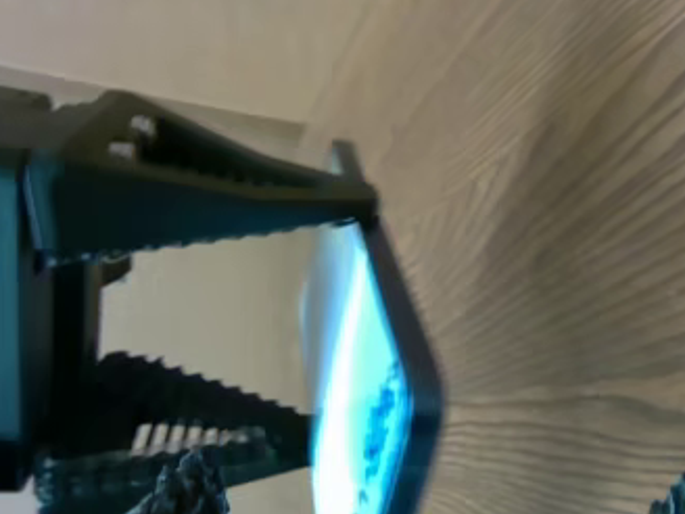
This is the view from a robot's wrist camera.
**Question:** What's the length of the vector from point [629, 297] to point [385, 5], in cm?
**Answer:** 41.6 cm.

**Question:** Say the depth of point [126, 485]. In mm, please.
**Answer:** 189 mm.

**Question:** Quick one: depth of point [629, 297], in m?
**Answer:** 0.236 m.

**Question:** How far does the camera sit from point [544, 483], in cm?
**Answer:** 28.4 cm.

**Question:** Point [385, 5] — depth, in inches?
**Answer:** 22.7 in.

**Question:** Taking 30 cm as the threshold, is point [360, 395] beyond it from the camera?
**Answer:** No.

